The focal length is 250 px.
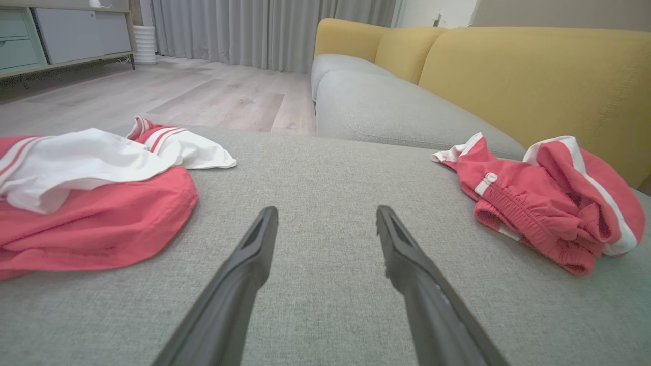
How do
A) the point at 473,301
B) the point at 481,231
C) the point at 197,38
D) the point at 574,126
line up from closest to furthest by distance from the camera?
1. the point at 473,301
2. the point at 481,231
3. the point at 574,126
4. the point at 197,38

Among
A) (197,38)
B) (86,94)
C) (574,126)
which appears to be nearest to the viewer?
(574,126)

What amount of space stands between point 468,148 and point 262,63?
359.7cm

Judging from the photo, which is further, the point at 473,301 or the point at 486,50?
the point at 486,50

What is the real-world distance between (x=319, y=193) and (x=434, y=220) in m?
0.12

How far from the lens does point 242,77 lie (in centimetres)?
266.9

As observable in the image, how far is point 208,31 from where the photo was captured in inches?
121.99

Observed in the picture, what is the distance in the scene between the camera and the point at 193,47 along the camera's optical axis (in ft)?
10.41

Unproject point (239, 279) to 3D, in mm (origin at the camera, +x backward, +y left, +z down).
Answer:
(-72, 25, 25)

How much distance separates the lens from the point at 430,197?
0.28 metres

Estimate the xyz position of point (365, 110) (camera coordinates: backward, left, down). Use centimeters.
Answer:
(-71.9, -11.6, -24.3)

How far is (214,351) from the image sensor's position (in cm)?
5.6

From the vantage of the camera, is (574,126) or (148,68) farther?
(148,68)

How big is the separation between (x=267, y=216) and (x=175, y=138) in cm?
26.7

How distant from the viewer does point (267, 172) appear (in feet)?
0.94

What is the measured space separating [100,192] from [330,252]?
18.1 cm

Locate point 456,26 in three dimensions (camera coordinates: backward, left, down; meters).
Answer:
(-1.722, -0.927, -1.199)

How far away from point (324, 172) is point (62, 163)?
0.786ft

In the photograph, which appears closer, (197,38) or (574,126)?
(574,126)

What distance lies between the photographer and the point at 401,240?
0.283 feet

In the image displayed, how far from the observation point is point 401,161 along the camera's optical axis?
0.36 m

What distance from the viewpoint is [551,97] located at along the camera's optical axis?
0.68 m

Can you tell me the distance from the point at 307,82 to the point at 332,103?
2.22 meters
